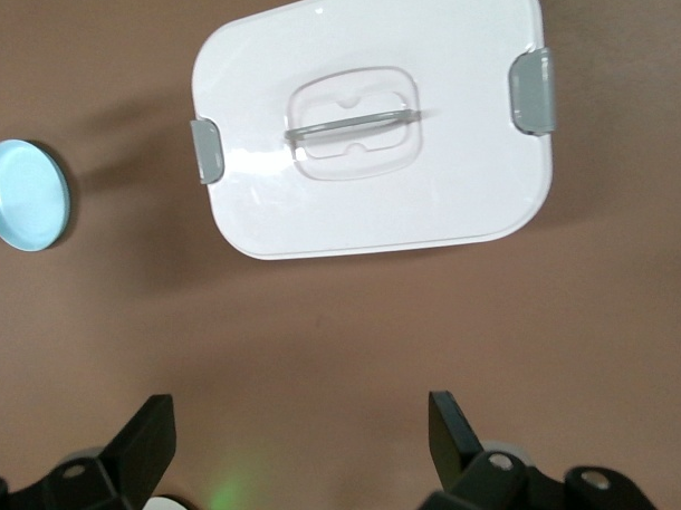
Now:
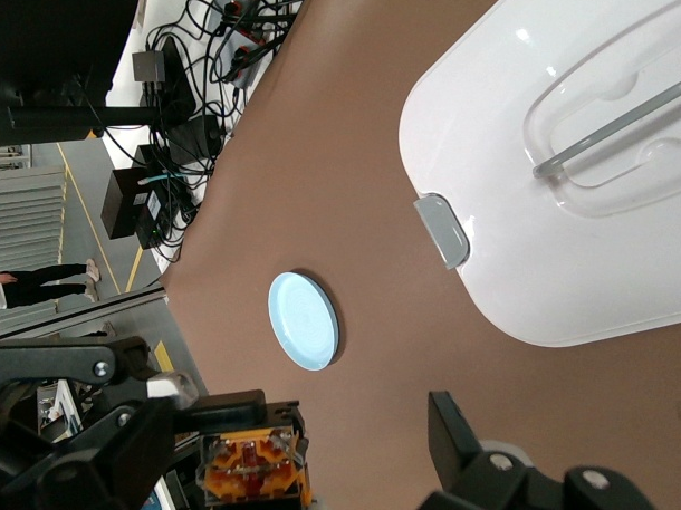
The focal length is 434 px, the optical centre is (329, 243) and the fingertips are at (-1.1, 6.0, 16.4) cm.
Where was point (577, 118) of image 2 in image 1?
[321, 109]
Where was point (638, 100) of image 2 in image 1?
[355, 114]
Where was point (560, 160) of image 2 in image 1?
[303, 132]
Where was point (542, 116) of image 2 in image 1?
[302, 97]
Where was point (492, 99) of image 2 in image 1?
[276, 69]
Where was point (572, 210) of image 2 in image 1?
[299, 168]
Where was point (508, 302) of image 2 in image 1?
[238, 220]
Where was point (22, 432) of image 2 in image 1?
out of view
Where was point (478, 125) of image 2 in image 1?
[260, 83]
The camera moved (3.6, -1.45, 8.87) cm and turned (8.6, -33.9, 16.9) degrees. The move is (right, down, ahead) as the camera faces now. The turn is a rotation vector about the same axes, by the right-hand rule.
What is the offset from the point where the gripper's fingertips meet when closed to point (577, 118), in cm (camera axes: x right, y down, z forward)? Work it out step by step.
In image 1: (321, 109)
Lens distortion: small, but the shift is too small to rely on once the turn is undone
Depth ≈ 27.5 cm
Right of the camera ≈ 15.9 cm
Down from the camera ≈ -8.0 cm
Offset = (right, down, depth) − fingertips = (15.9, -8.0, 27.5) − (-1.1, 6.0, 16.4) = (17.0, -14.0, 11.1) cm
If I closed now, would that point be between the fingertips? no
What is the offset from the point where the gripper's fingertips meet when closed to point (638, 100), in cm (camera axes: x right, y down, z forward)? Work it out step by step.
In image 1: (355, 114)
Lens distortion: small, but the shift is too small to rely on once the turn is undone
Depth ≈ 25.0 cm
Right of the camera ≈ 18.0 cm
Down from the camera ≈ -8.4 cm
Offset = (right, down, depth) − fingertips = (18.0, -8.4, 25.0) − (-1.1, 6.0, 16.4) = (19.1, -14.4, 8.6) cm
If I closed now, would that point be between the fingertips? no
